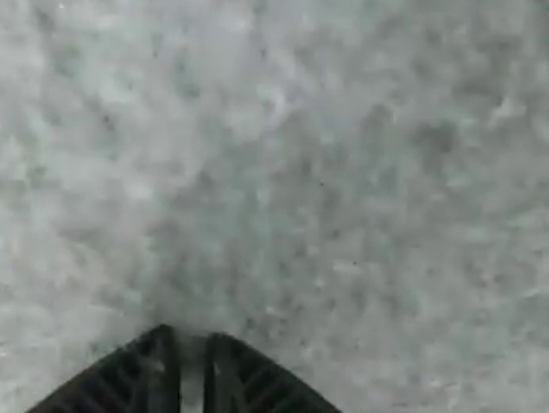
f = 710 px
The distance between the camera and pixel column 184, row 165 comes out to 4.3 in.
From the look of it, pixel column 318, row 18 is 4.1 in from the camera.
In camera coordinates, pixel column 511, row 277 has a depth of 4.6 in.
The camera is separated from pixel column 299, row 356 by 4.7 in.
